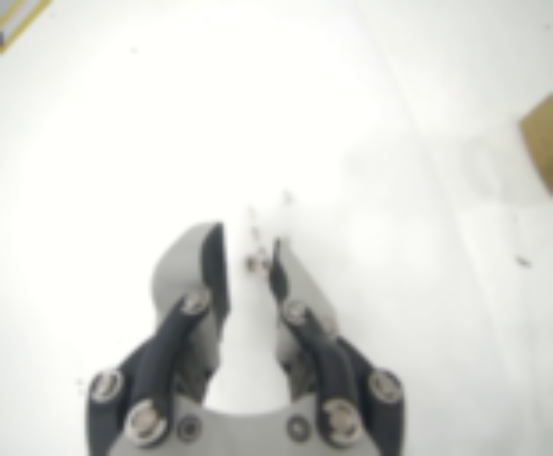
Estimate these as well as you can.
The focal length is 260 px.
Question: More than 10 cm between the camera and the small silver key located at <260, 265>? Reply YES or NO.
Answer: YES

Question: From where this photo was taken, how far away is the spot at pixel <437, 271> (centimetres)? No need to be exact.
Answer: I'd estimate 13 cm.

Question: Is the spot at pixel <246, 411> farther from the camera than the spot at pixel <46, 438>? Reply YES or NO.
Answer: NO

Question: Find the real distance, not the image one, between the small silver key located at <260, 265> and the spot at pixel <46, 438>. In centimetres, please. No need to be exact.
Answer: ~24 cm

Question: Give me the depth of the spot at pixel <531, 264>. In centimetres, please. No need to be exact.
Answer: Maybe 12 cm.

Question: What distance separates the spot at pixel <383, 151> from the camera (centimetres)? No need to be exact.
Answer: Approximately 15 cm.

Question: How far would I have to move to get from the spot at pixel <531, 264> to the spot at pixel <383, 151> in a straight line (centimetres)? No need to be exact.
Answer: approx 9 cm

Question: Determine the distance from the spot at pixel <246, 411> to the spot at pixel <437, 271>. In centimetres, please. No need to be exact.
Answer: It comes to 13 cm.

